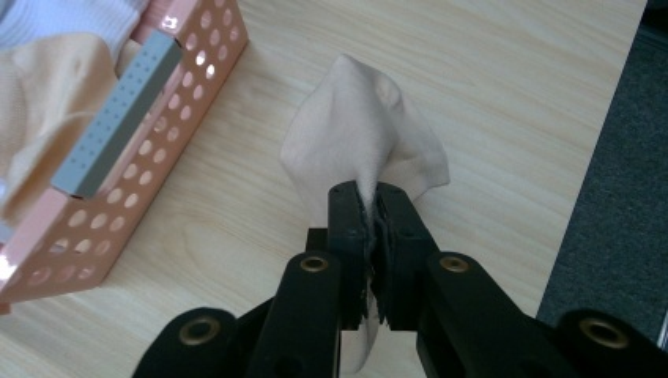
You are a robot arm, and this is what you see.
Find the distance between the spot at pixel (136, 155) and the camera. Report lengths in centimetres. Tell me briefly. 18.0 centimeters, roughly.
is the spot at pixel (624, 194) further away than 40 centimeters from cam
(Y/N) Y
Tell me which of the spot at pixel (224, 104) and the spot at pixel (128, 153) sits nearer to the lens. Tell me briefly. Should be the spot at pixel (128, 153).
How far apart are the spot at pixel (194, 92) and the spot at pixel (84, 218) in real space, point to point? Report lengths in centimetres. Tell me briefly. That's roughly 9.1 centimeters.
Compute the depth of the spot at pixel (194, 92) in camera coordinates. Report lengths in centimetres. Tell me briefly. Roughly 20.5 centimeters.
